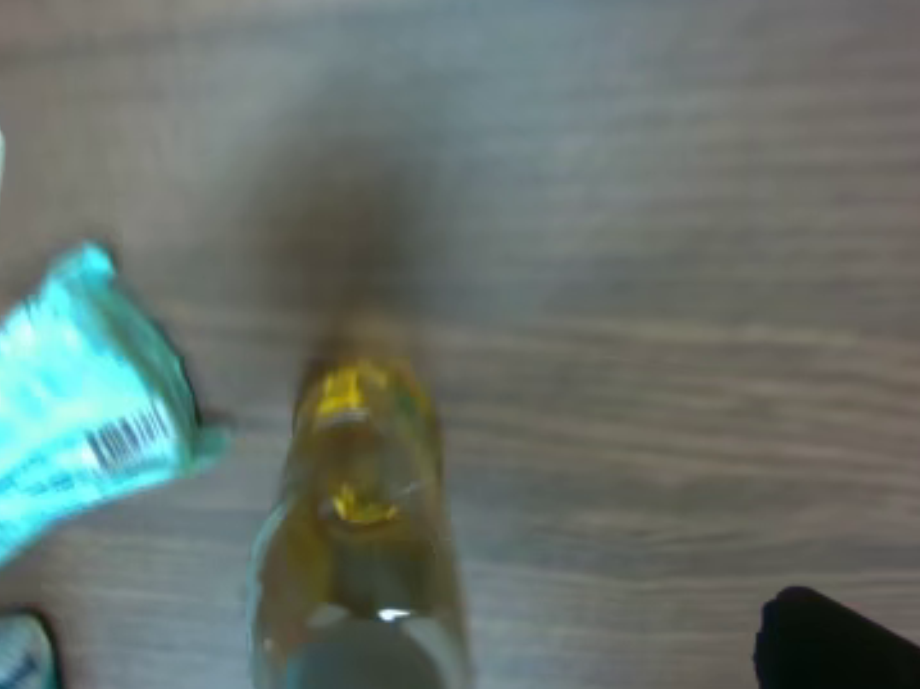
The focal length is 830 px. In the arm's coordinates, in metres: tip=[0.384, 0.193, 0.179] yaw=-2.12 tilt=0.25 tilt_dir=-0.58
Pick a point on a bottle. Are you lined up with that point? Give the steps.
Bottle: pixel (362, 557)
Where the gripper would land: (360, 329)
Gap right in the picture ≈ 0.001 m
Gap up in the picture ≈ -0.021 m
Picture right, in the arm's axes = (cos(yaw), sin(yaw)) = (cos(-2.12), sin(-2.12)) = (-0.522, -0.853)
Picture up, in the arm's axes = (-sin(yaw), cos(yaw)) = (0.853, -0.522)
Move = gap right × picture right + gap up × picture up = 0.001 × (-0.522, -0.853) + (-0.021) × (0.853, -0.522) = (-0.018, 0.010) m
Goal = tip + move = (0.384, 0.193) + (-0.018, 0.010) = (0.366, 0.203) m
Length of the move = √((-0.018)² + 0.010²) = 0.021 m
Lined up (within 0.02 m)? 0.021 ≥ 0.02, so no
